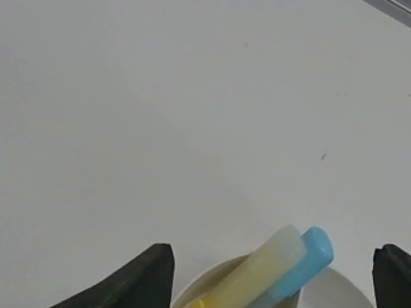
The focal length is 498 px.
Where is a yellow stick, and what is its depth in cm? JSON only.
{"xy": [228, 306], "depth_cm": 28.6}
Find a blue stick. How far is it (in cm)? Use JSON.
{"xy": [312, 254], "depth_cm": 27.6}
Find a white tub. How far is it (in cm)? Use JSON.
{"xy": [358, 299], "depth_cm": 30.8}
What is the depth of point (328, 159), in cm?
45.6
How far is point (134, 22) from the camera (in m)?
0.46
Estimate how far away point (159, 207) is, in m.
0.39
